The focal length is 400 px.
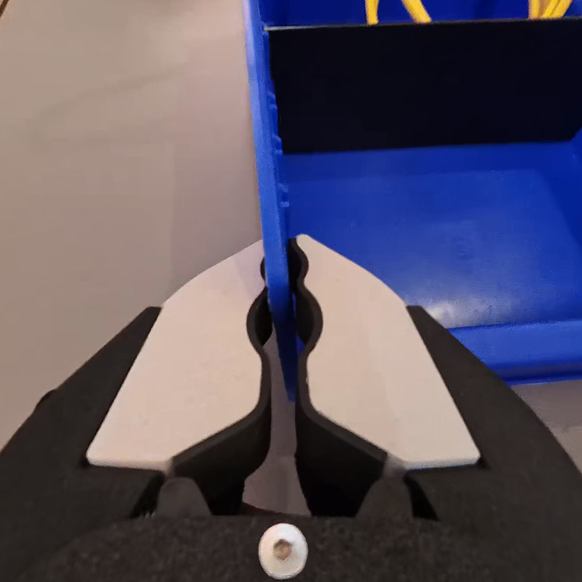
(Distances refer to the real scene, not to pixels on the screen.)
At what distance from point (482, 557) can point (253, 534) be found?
0.03 m

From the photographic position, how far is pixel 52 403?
0.238ft

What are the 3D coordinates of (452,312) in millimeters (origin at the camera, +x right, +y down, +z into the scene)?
(79, 10, 199)

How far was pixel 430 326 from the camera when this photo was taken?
0.09 m

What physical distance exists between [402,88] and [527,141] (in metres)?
0.10

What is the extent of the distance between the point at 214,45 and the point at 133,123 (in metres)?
0.09

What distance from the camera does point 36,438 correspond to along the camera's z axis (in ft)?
0.22

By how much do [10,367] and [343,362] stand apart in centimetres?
17.1

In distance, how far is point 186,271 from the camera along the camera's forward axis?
206mm

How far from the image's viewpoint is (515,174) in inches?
9.29

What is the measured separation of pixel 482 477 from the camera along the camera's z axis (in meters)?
0.06

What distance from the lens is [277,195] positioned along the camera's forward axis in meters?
0.12

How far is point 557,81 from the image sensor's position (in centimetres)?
20.7

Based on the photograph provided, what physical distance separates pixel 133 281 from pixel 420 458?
0.17 meters

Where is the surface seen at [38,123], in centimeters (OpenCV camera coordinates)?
(-15.8, -10.6, 24.6)

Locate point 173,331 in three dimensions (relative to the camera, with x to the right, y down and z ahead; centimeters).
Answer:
(-2.6, 0.9, 8.8)

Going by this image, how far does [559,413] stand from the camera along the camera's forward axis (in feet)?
0.60
